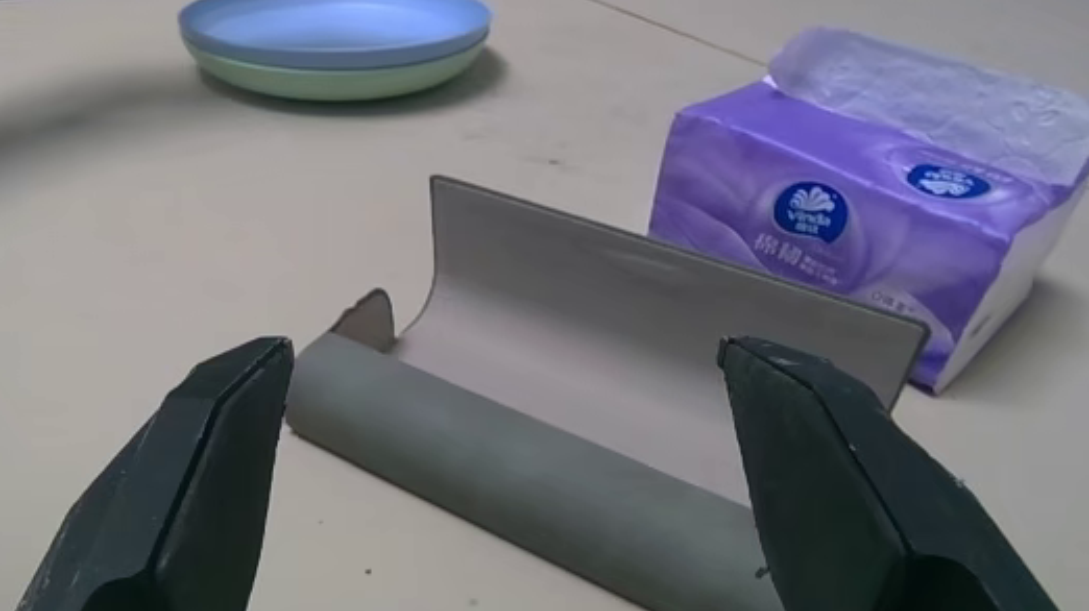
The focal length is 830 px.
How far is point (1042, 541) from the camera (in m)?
0.22
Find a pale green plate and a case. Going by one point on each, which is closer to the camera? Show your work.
Pale green plate: pixel (328, 82), depth ≈ 44.1 cm
Case: pixel (599, 403), depth ≈ 26.2 cm
Depths: 26.2 < 44.1
Answer: case
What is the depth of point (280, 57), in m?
0.43
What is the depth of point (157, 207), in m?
0.36
